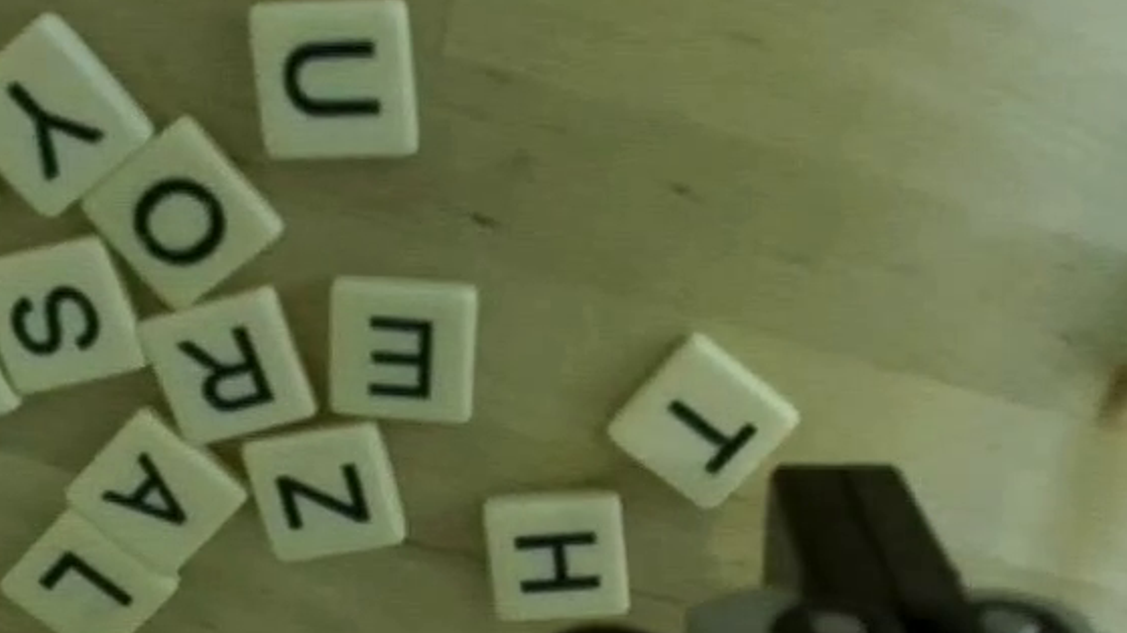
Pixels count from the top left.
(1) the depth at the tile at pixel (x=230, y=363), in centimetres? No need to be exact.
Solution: roughly 19 centimetres
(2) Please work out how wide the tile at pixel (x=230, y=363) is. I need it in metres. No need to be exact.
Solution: roughly 0.02 metres
